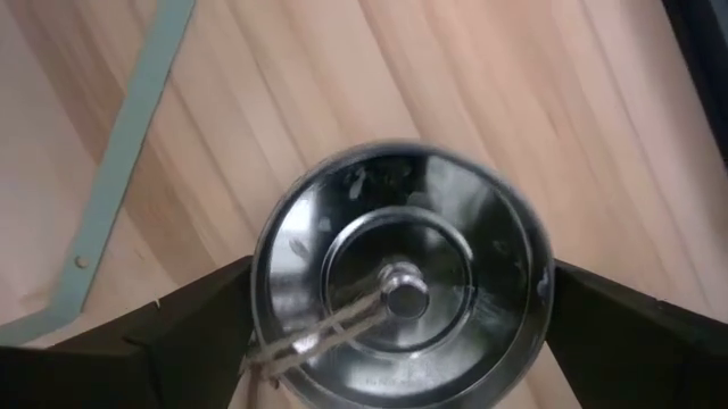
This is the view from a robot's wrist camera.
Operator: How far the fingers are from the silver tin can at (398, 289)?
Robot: I'd put it at 0.014 m.
